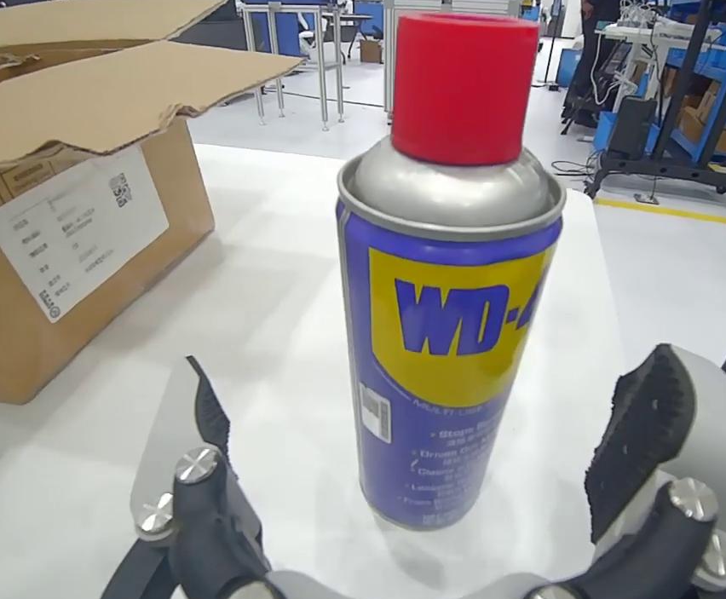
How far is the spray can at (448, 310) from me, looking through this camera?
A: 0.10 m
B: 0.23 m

A: 0.10 m

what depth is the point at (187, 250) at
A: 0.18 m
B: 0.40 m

B: 0.40 m

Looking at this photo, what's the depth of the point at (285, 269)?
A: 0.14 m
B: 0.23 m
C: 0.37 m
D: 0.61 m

C: 0.37 m

